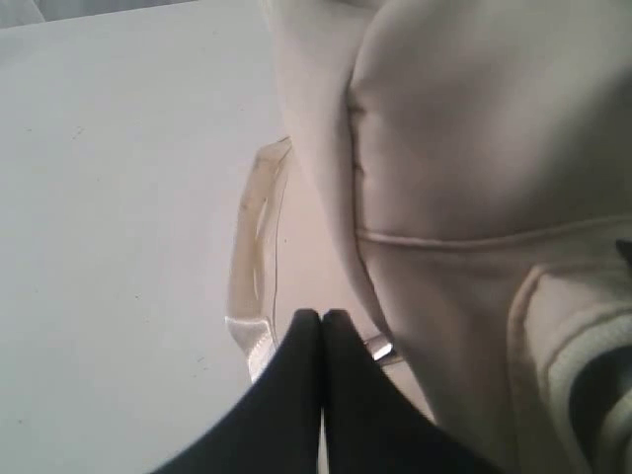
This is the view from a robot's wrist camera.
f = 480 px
Check whether the point at [131, 179] lies at a greater depth than the point at [127, 432].
Answer:
Yep.
What's the spatial distance between the point at [234, 343] and the point at [183, 287]?
Answer:
5.3 cm.
From the camera's viewpoint, is the point at [37, 196] closer in than the point at [94, 367]?
Answer:
Nope.
How much distance separates the camera from the point at [183, 287]?
Answer:
27.8 cm.
